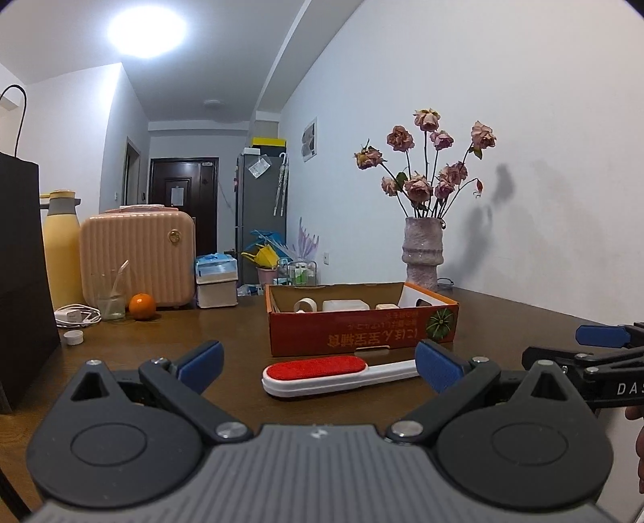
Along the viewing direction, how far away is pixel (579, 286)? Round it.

23 in

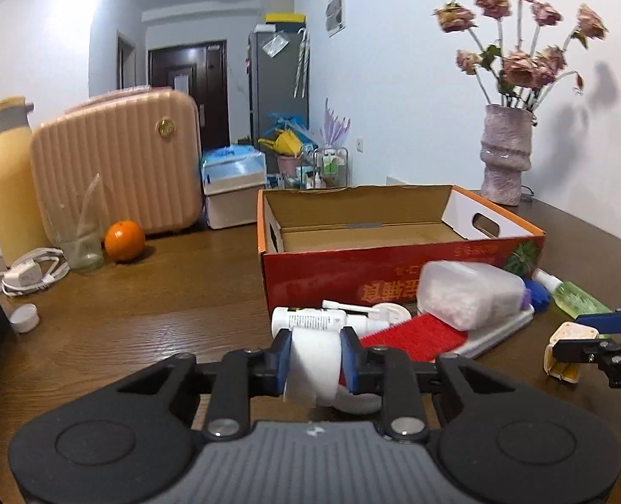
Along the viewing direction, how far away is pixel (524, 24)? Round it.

23 in

